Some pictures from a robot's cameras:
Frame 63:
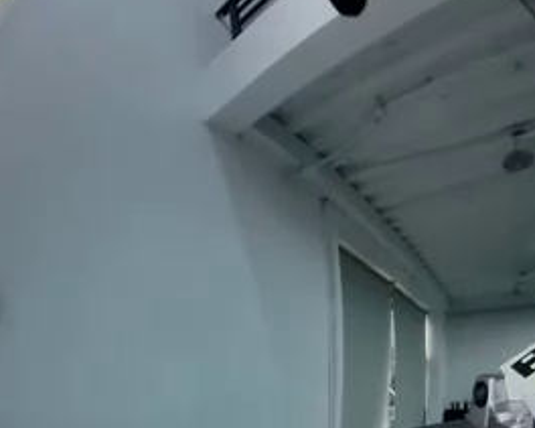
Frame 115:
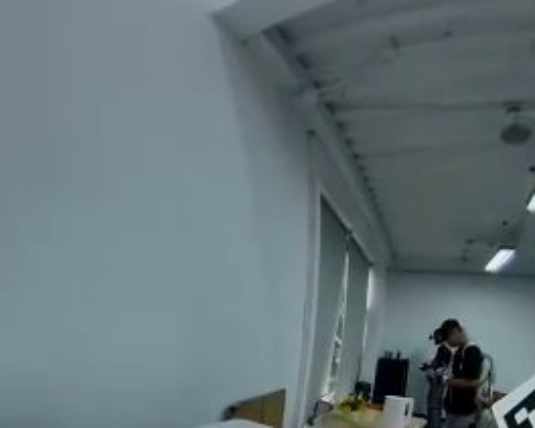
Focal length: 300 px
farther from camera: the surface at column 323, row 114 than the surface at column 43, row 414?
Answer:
Yes
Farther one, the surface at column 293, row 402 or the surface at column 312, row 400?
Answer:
The surface at column 312, row 400
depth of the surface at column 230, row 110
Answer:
51.6 inches
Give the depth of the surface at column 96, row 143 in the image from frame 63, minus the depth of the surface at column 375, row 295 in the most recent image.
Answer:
-143.1 inches
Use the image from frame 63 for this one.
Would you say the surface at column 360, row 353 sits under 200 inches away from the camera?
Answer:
Yes
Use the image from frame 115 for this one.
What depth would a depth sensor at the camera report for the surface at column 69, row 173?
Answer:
24.2 inches
